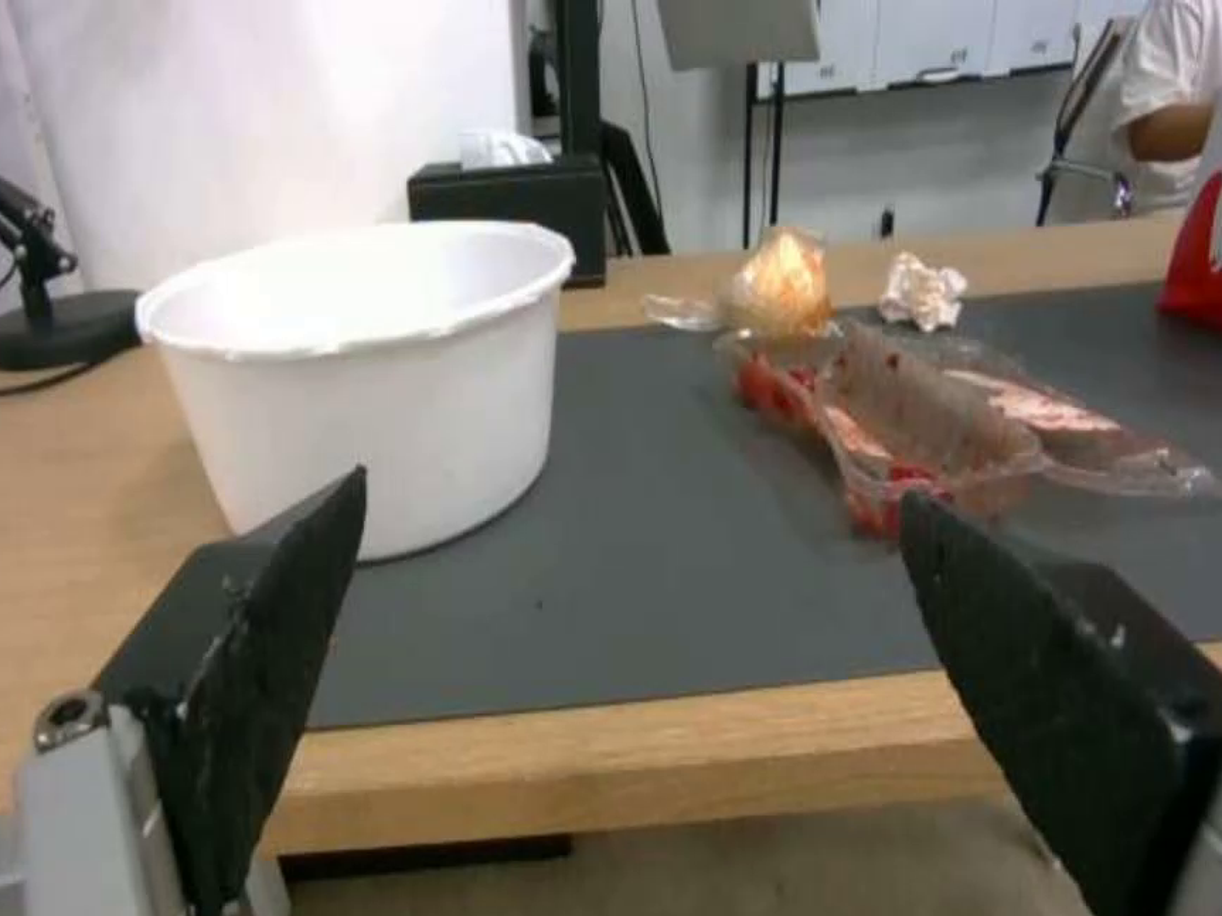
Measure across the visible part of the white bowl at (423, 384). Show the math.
Physical span ≈ 17.7 cm
Opposite edges: (187, 419), (553, 366)
Apparent span = √((553 − 187)² + (419 − 366)²) = 370 px
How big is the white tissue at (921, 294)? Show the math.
Physical span ≈ 6.0 cm
Opposite edges: (886, 283), (960, 307)
Apparent span = √((960 − 886)² + (307 − 283)²) = 78 px
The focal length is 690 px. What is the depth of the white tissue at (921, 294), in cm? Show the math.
Distance = focal length × physical span ÷ apparent span = 690 × 6.0 ÷ 78 = 53.1 cm
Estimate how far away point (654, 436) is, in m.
0.429
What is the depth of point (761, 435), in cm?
41.9
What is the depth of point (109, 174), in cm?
79.8
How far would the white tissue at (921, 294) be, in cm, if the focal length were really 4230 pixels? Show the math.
Distance = focal length × physical span ÷ apparent span = 4230 × 6.0 ÷ 78 = 325.4 cm
